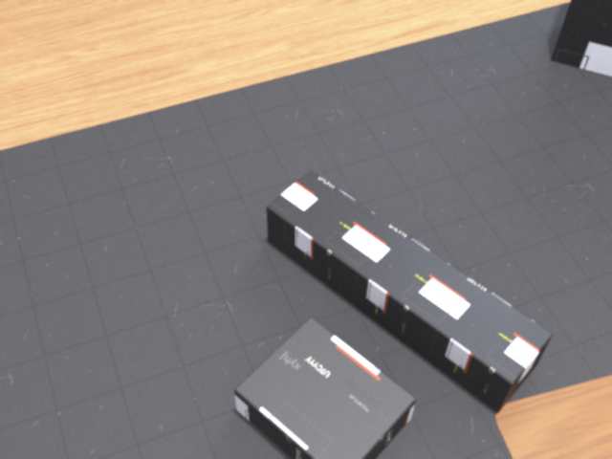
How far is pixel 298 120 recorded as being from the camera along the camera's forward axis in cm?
65.4

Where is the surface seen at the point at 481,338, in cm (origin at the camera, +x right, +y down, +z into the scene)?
(10.8, 6.8, 47.7)

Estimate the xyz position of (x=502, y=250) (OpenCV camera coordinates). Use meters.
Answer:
(0.145, 0.015, 0.572)

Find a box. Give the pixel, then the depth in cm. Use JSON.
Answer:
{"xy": [323, 399], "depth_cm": 46.4}

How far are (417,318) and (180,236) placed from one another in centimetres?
19.3

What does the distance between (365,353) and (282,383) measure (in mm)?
73

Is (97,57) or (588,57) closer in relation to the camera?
(588,57)

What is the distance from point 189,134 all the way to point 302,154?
96 mm

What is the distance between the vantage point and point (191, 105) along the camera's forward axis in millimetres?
663

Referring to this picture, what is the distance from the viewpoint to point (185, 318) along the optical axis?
53.3 centimetres

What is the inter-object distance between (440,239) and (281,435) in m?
0.202

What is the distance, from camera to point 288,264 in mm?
562

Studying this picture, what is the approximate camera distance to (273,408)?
1.510 ft

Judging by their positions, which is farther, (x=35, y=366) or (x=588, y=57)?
(x=588, y=57)

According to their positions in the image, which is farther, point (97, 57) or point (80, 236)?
point (97, 57)

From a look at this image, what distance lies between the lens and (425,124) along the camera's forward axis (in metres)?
0.652

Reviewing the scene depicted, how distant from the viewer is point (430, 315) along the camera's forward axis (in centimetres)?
48.7

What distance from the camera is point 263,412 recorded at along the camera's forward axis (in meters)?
0.459
